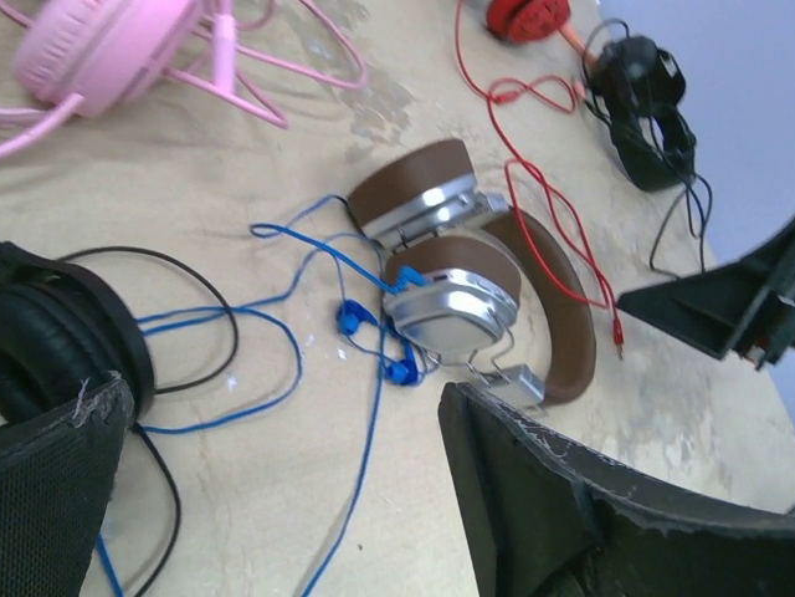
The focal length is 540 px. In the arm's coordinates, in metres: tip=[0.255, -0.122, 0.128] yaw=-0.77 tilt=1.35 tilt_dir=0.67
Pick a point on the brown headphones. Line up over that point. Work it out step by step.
Brown headphones: at (454, 314)
Going straight down, the gripper lands at: (172, 464)
Error right in the image ≈ 0.126 m
Error up in the image ≈ 0.084 m
Image right, in the arm's axes = (cos(yaw), sin(yaw)) = (cos(-0.77), sin(-0.77)) = (0.718, -0.696)
Image up, in the arm's axes = (-sin(yaw), cos(yaw)) = (0.696, 0.718)
Move = error right * image right + error up * image up = 0.126 * (0.718, -0.696) + 0.084 * (0.696, 0.718) = (0.149, -0.027) m
Target = tip + move = (0.255, -0.122) + (0.149, -0.027) = (0.404, -0.149) m
Length of the move = sqrt(0.149^2 + (-0.027)^2) = 0.151 m
Lined up before moving (within 0.02 m)? 0.151 >= 0.02, so no
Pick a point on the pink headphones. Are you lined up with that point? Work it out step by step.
Pink headphones: at (98, 46)
Going straight down, the gripper lands at: (172, 464)
Error right in the image ≈ -0.072 m
Error up in the image ≈ 0.138 m
Image right, in the arm's axes = (cos(yaw), sin(yaw)) = (cos(-0.77), sin(-0.77)) = (0.718, -0.696)
Image up, in the arm's axes = (-sin(yaw), cos(yaw)) = (0.696, 0.718)
Move = error right * image right + error up * image up = -0.072 * (0.718, -0.696) + 0.138 * (0.696, 0.718) = (0.044, 0.149) m
Target = tip + move = (0.255, -0.122) + (0.044, 0.149) = (0.299, 0.027) m
Length of the move = sqrt(0.044^2 + 0.149^2) = 0.155 m
Lined up (within 0.02 m)? 0.155 >= 0.02, so no
